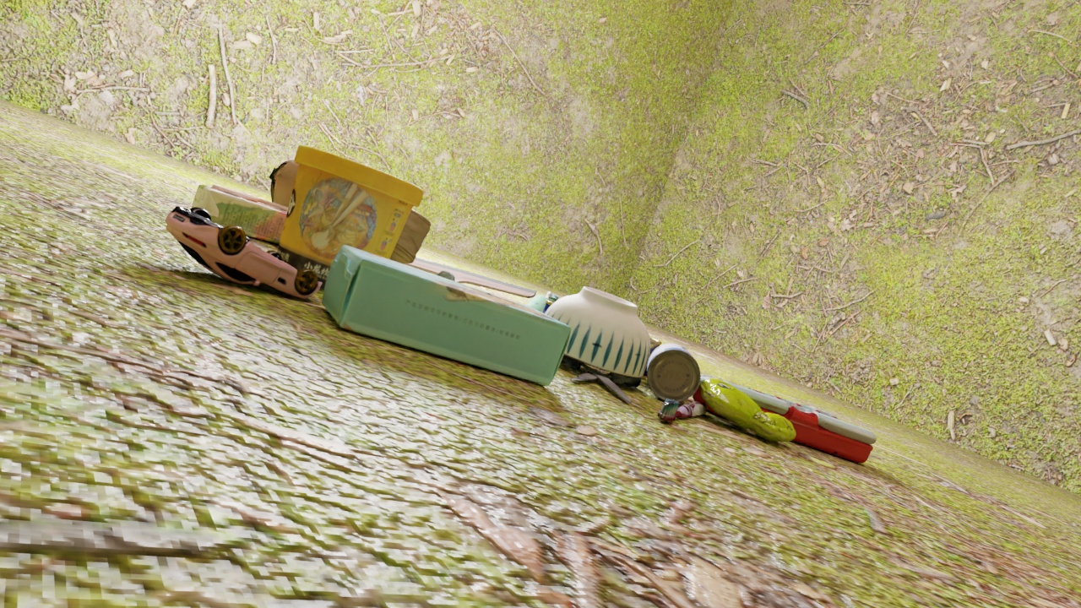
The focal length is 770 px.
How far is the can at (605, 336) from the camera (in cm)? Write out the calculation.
Edge pixels: (545, 311), (650, 355)
Real size ≈ 13.5 cm
Size in pixels = √((650 - 545)² + (355 - 311)²) = 114 px
Depth = focal length × real size / size in pixels = 770 × 13.5 / 114 = 91.2 cm
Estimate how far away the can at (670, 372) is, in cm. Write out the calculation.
Edge pixels: (673, 343), (673, 399)
Real size ≈ 6.1 cm
Size in pixels = 399 - 343 = 56 px
Depth = focal length × real size / size in pixels = 770 × 6.1 / 56 = 83.9 cm
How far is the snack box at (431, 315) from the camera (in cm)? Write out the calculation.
Edge pixels: (326, 280), (562, 356)
Real size ≈ 18.6 cm
Size in pixels = √((562 - 326)² + (356 - 280)²) = 248 px
Depth = focal length × real size / size in pixels = 770 × 18.6 / 248 = 57.8 cm
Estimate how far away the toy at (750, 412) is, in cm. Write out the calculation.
Edge pixels: (700, 384), (793, 440)
Real size ≈ 10.7 cm
Size in pixels = √((793 - 700)² + (440 - 384)²) = 109 px
Depth = focal length × real size / size in pixels = 770 × 10.7 / 109 = 75.6 cm
